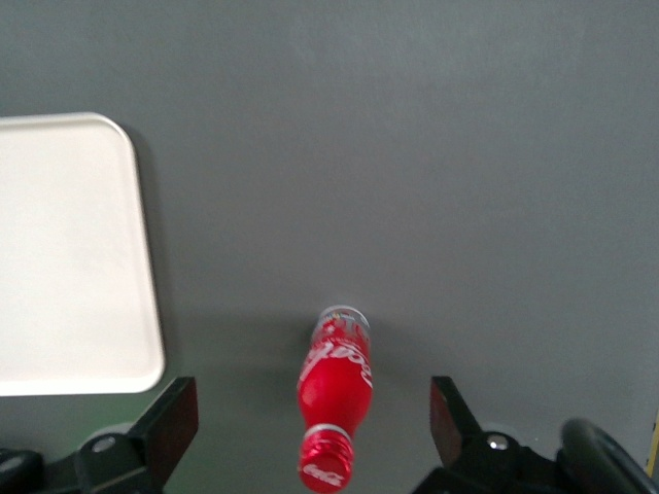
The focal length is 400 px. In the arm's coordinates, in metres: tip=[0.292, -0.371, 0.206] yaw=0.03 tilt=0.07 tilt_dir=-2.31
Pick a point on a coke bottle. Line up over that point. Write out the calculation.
Coke bottle: pixel (335, 401)
Where the gripper would land: (335, 264)
Gap right in the picture ≈ 0.005 m
Gap up in the picture ≈ -0.050 m
Picture right, in the arm's axes = (cos(yaw), sin(yaw)) = (cos(0.03), sin(0.03)) = (1.000, 0.030)
Picture up, in the arm's axes = (-sin(yaw), cos(yaw)) = (-0.030, 1.000)
Move = gap right × picture right + gap up × picture up = 0.005 × (1.000, 0.030) + (-0.050) × (-0.030, 1.000) = (0.007, -0.050) m
New position = tip + move = (0.292, -0.371) + (0.007, -0.050) = (0.299, -0.421) m
Length of the move = √(0.007² + (-0.050)²) = 0.050 m
Lined up before moving (within 0.02 m)? 0.050 ≥ 0.02, so no
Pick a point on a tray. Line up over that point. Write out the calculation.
Tray: pixel (71, 251)
Where the gripper would land: (335, 264)
Gap right in the picture ≈ -0.249 m
Gap up in the picture ≈ 0.015 m
Picture right, in the arm's axes = (cos(yaw), sin(yaw)) = (cos(0.03), sin(0.03)) = (1.000, 0.030)
Picture up, in the arm's axes = (-sin(yaw), cos(yaw)) = (-0.030, 1.000)
Move = gap right × picture right + gap up × picture up = -0.249 × (1.000, 0.030) + 0.015 × (-0.030, 1.000) = (-0.249, 0.008) m
New position = tip + move = (0.292, -0.371) + (-0.249, 0.008) = (0.043, -0.363) m
Length of the move = √((-0.249)² + 0.008²) = 0.249 m
Lined up before moving (within 0.02 m)? 0.249 ≥ 0.02, so no
